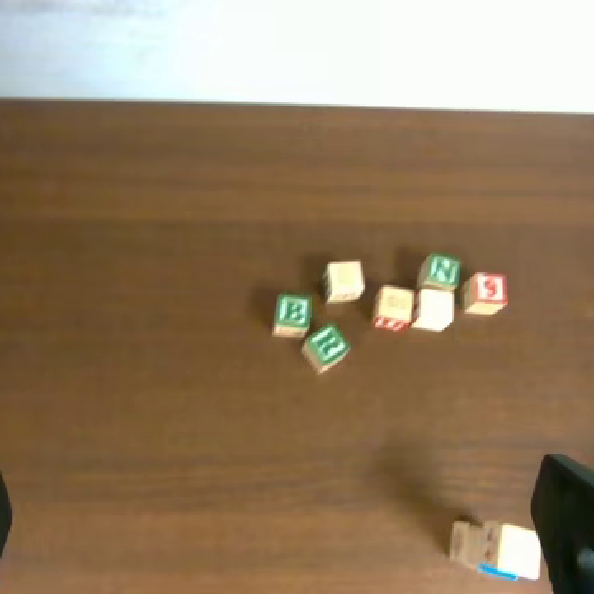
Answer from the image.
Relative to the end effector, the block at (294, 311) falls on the right.
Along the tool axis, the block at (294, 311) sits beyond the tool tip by 36.1 cm.
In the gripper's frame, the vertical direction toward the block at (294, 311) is down.
